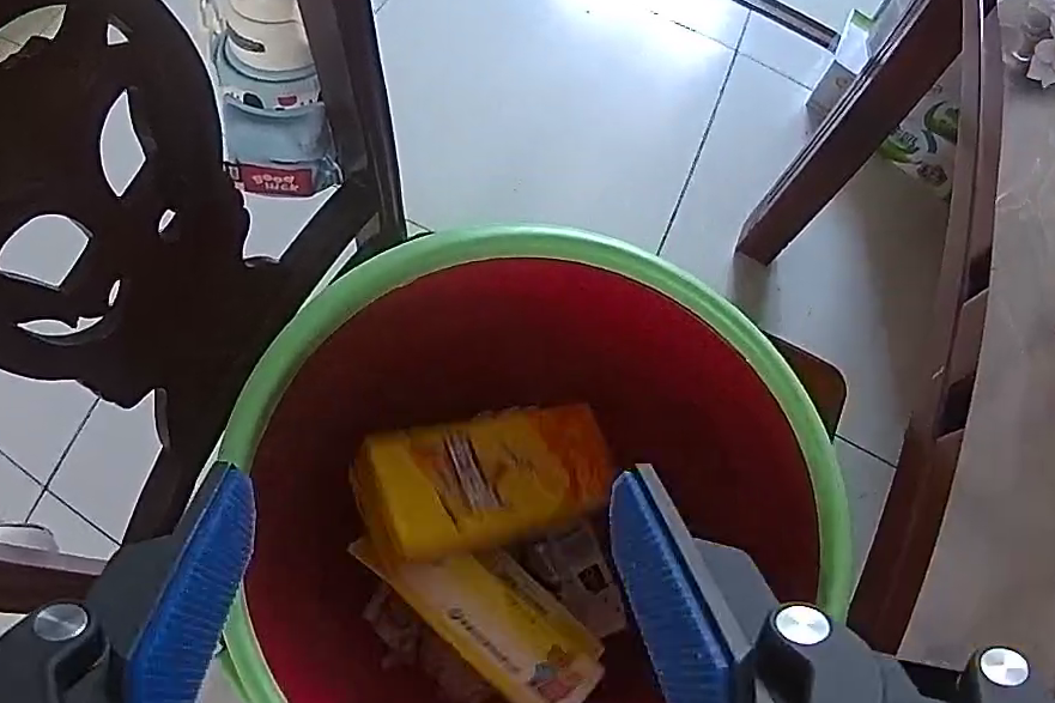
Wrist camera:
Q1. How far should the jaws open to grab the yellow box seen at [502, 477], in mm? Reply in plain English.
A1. The yellow box seen at [502, 477]: about 62 millimeters.

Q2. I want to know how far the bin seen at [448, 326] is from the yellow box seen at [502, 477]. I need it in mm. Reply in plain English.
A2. I'd say 82 millimeters.

